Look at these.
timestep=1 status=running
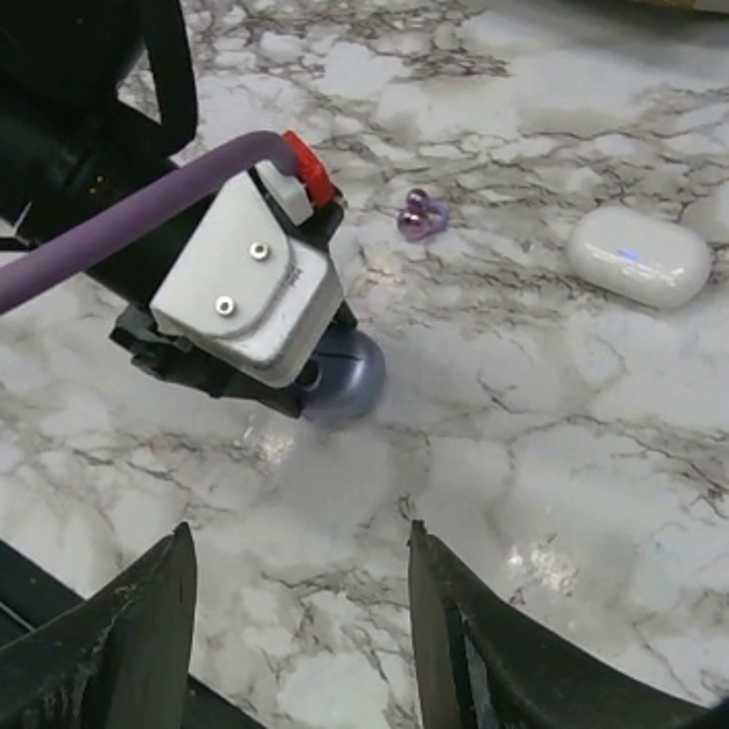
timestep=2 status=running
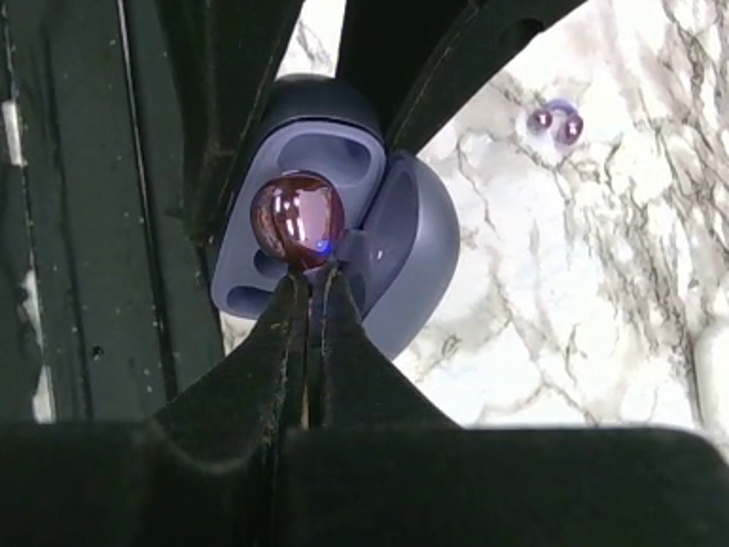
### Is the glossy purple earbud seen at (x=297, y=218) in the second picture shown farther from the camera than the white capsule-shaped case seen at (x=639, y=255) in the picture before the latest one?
no

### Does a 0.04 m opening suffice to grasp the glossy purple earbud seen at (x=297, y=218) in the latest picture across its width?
yes

